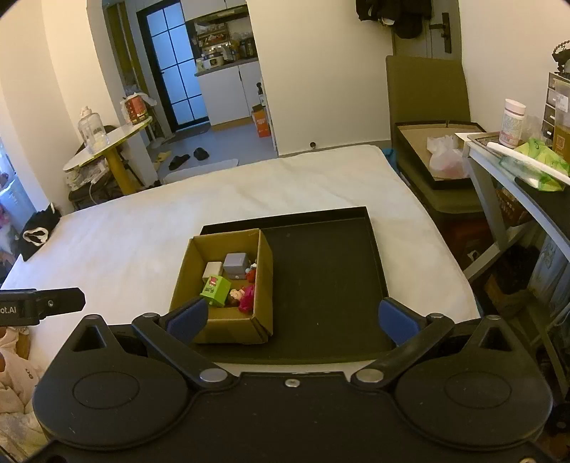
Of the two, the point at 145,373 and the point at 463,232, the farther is the point at 463,232.
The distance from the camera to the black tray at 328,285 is 50.5 centimeters.
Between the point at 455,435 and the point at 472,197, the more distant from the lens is the point at 472,197.
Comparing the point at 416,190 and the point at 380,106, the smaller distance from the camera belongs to the point at 416,190.
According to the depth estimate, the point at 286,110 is 168.4 centimeters from the camera.
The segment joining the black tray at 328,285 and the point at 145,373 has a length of 47.0 centimeters.
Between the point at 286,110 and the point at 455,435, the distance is 188.2 centimeters.
